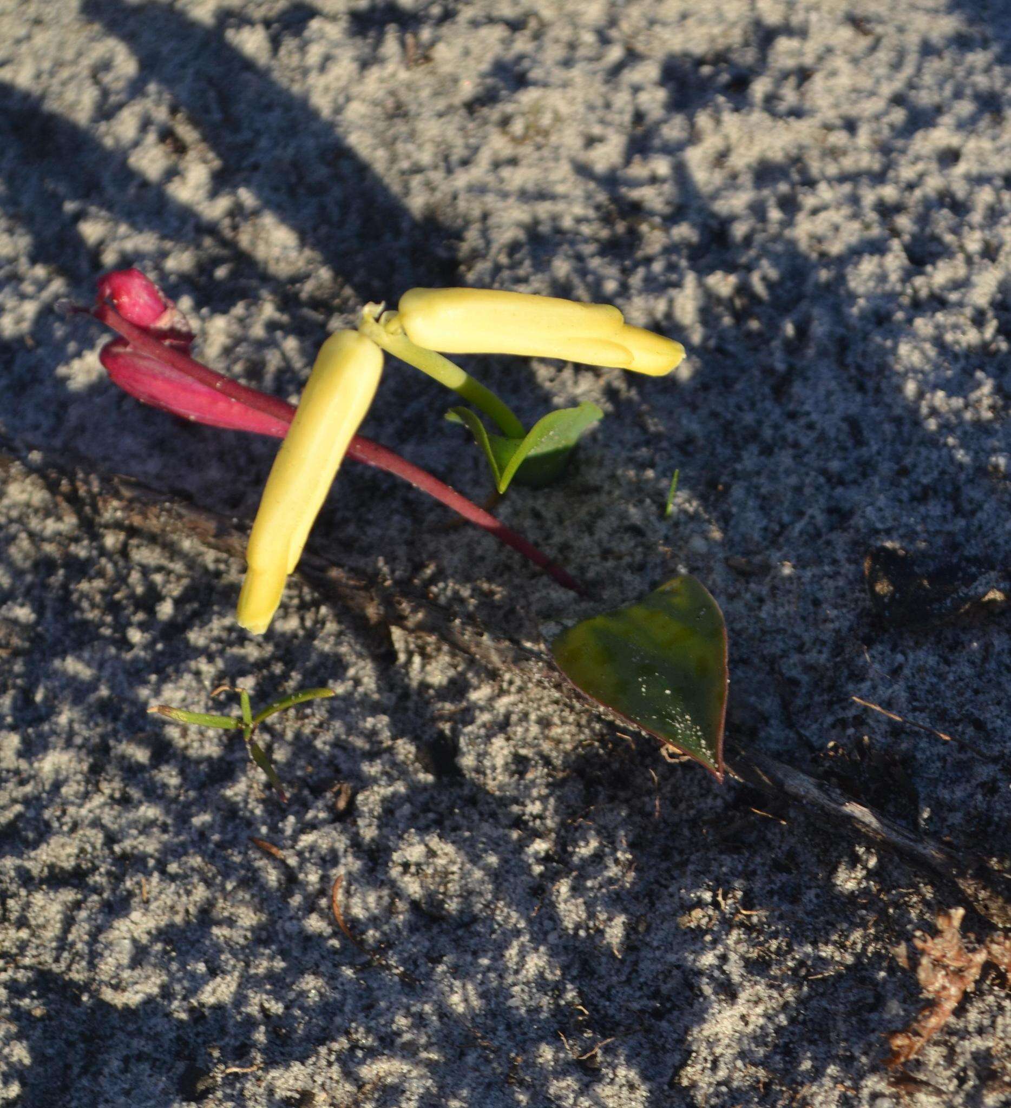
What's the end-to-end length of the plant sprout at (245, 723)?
About 19 millimeters.

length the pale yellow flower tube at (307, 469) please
Best guess, 28 millimeters.

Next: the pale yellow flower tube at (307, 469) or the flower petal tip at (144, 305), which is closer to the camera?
Looks like the pale yellow flower tube.

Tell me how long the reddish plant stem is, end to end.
It measures roughly 57 millimeters.

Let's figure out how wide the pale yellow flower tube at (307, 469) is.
Best guess: 5 millimeters.

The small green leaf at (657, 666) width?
I'd estimate 16 millimeters.

